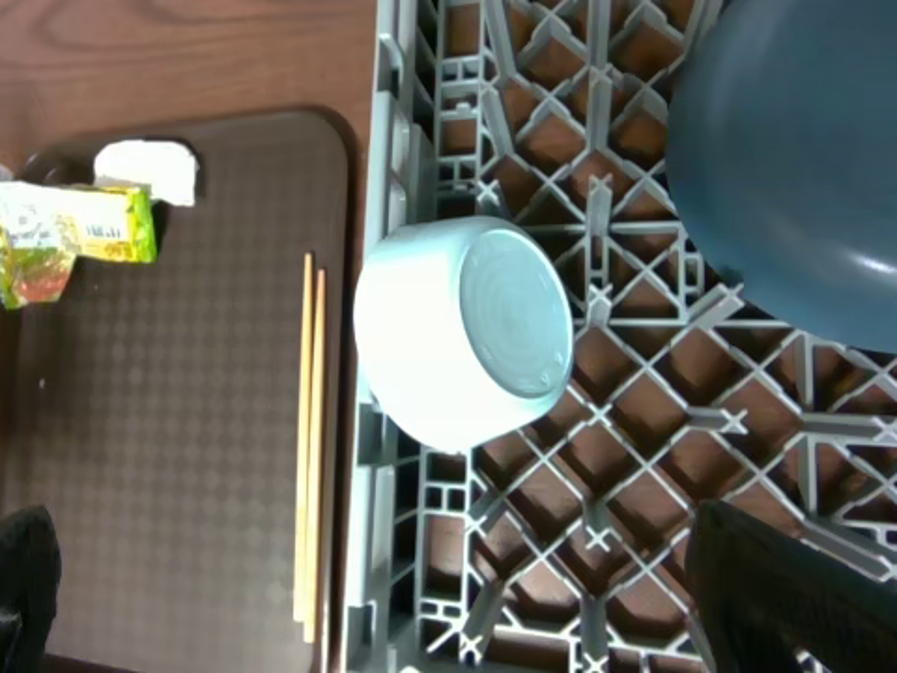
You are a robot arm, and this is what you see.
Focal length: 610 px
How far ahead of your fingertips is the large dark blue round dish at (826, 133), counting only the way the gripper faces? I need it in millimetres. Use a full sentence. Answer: Moving straight along its axis, the tool tip reaches the level of the large dark blue round dish at (826, 133) after 183 millimetres.
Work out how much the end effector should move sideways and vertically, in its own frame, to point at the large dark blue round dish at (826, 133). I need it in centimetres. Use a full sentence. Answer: Aligning the claw with the large dark blue round dish at (826, 133) in the gripper's frame takes 17.9 centimetres to the right and 4.4 centimetres up.
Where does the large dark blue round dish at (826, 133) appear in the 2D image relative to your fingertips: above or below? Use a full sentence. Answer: The large dark blue round dish at (826, 133) appears above the fingertips in the 2D image.
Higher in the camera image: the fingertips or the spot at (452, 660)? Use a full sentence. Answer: In the camera image, the fingertips appear higher than the spot at (452, 660).
